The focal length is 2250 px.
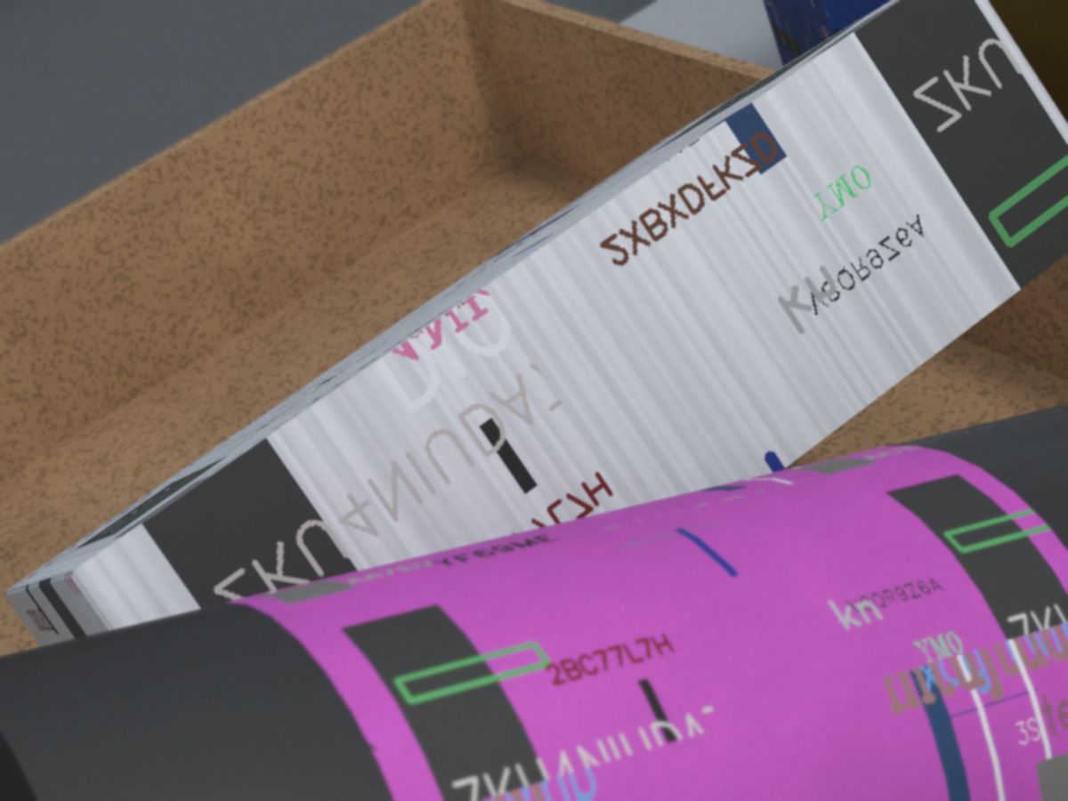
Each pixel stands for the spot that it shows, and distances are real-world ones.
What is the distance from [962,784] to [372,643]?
0.084 metres

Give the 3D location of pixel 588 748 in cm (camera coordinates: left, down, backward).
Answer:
(-0.7, 4.4, -28.1)

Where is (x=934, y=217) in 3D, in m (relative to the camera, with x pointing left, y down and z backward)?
(-0.078, -0.036, -0.438)

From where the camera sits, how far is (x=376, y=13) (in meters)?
3.372

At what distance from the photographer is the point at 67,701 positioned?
268 millimetres

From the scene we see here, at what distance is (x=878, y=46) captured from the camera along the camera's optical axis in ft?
1.439

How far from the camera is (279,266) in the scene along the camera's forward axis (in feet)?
2.632

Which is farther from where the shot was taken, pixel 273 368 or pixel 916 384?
pixel 273 368

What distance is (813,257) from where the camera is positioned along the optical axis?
0.430m

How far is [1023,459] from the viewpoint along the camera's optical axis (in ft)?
1.133

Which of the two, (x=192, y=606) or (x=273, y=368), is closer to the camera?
(x=192, y=606)

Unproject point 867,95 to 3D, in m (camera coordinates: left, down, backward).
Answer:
(-0.065, -0.059, -0.437)

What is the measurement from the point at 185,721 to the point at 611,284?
171mm

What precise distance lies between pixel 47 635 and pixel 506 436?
0.149 metres

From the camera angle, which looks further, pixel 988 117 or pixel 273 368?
pixel 273 368

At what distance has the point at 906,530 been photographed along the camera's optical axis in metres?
0.323

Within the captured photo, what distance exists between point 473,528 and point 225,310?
0.407 metres

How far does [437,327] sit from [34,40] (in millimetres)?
3560

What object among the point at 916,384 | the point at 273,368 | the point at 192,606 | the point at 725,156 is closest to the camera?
the point at 192,606

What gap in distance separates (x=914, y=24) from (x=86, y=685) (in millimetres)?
239

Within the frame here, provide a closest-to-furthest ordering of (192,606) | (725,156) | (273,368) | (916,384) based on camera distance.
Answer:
(192,606) < (725,156) < (916,384) < (273,368)

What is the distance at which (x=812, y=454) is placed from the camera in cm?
62.3

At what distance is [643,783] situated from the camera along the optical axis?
28.2 cm
